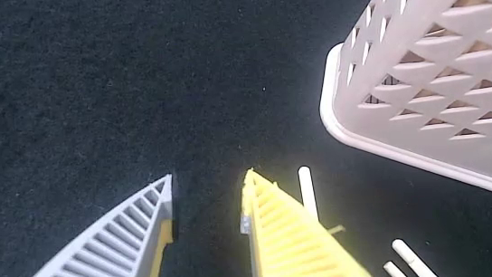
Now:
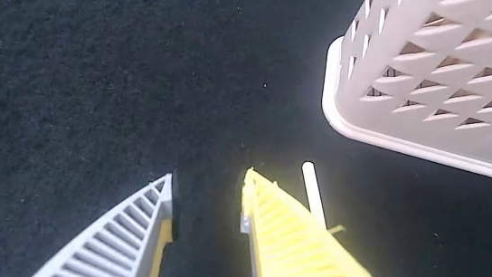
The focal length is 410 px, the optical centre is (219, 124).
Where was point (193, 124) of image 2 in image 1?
[192, 124]
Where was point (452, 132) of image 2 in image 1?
[448, 142]
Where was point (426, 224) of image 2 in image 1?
[418, 232]
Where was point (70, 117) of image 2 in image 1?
[68, 112]
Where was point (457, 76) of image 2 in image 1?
[454, 87]
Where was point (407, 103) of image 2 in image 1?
[404, 112]
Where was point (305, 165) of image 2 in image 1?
[301, 169]
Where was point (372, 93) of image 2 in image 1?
[370, 101]
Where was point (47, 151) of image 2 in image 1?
[44, 146]
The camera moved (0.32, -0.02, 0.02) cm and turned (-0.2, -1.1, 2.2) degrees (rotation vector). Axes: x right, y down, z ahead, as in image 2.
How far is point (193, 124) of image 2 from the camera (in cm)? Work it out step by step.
Match in image 1: (192, 124)
Lens distortion: small
With the camera's turn undone = (192, 124) rotated by (0.2, 1.1, -2.2) degrees = (200, 123)
Parallax in x = 200 - 193 = 7 px, too small to triangulate
Depth ≈ 20.5 cm
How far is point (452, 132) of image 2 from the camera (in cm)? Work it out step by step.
Match in image 1: (448, 142)
Lens distortion: small
With the camera's turn undone = (448, 142) rotated by (0.2, 1.1, -2.2) degrees = (459, 132)
Parallax in x = 459 - 452 = 7 px, too small to triangulate
Depth ≈ 19.6 cm
